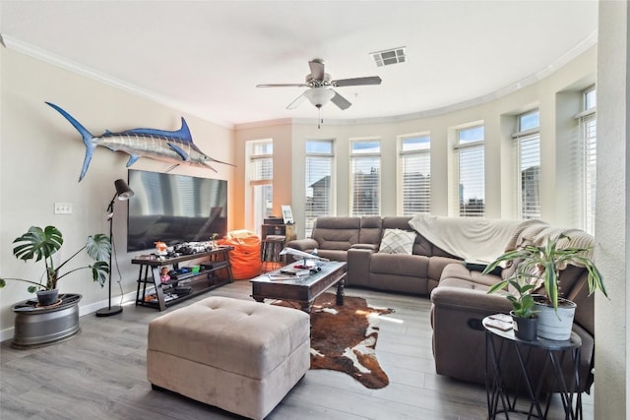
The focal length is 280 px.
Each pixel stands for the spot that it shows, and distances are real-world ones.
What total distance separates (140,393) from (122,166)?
9.18ft

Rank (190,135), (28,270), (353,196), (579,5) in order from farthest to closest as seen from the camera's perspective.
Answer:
1. (353,196)
2. (190,135)
3. (28,270)
4. (579,5)

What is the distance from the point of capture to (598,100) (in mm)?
1385

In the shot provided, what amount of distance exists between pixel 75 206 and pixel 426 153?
5078mm

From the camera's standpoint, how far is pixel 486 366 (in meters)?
1.57

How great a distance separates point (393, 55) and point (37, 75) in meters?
3.58

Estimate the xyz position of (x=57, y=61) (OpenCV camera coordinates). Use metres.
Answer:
(-2.66, -1.53, 2.93)

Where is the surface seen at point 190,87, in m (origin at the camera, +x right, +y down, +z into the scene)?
(-1.64, -1.62, 3.73)

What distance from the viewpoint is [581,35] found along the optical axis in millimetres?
2645

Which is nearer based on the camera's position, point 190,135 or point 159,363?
point 159,363

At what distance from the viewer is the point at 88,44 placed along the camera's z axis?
8.94 feet

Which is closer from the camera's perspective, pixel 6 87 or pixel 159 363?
pixel 159 363

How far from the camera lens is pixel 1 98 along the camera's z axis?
8.43 feet

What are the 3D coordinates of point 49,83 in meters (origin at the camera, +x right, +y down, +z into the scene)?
(-2.71, -1.30, 2.90)

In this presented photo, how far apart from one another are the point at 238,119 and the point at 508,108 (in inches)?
169

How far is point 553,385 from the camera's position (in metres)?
1.55

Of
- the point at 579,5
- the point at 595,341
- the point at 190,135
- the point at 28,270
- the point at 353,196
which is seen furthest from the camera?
the point at 353,196

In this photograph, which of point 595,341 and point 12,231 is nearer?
point 595,341

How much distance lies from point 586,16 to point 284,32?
2.54 meters

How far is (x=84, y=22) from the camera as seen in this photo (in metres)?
2.39

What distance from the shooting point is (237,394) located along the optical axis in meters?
1.56

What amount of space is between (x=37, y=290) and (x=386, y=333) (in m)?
3.41

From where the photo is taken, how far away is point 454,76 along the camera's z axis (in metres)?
3.53
